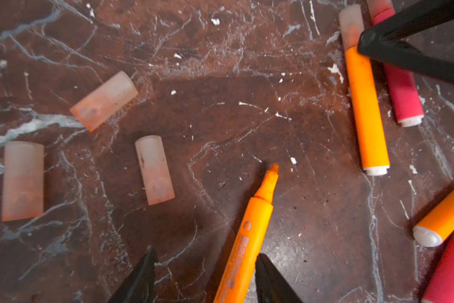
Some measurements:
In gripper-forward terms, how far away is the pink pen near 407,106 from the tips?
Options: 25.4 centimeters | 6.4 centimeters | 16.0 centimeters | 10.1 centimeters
10.1 centimeters
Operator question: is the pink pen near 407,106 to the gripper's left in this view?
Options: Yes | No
No
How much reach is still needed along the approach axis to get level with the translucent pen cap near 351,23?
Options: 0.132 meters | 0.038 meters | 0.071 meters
0.132 meters
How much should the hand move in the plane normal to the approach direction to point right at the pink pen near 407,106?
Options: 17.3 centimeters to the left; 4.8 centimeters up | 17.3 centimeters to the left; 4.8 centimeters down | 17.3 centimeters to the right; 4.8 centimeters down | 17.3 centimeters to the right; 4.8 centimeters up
17.3 centimeters to the right; 4.8 centimeters up
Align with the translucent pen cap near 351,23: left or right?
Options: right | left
right
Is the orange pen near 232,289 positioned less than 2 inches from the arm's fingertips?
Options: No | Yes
Yes
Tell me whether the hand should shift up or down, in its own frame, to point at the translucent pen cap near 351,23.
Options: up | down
up
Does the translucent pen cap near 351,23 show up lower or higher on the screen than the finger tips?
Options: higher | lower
higher
